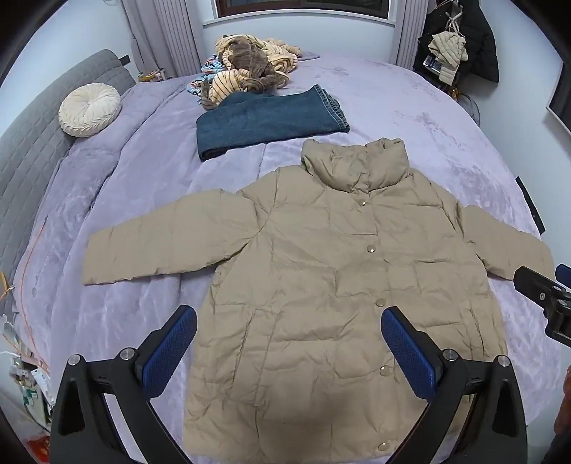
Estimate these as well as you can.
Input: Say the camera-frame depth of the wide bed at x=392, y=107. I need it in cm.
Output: roughly 66.9 centimetres
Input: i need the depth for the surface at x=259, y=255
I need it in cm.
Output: roughly 37.1 centimetres
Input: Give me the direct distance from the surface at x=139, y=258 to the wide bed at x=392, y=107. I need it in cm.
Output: roughly 94.4 centimetres
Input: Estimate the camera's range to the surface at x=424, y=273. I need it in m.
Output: roughly 0.333 metres
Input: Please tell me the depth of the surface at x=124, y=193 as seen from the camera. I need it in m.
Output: roughly 0.481 metres
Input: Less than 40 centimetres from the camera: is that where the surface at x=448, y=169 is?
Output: no
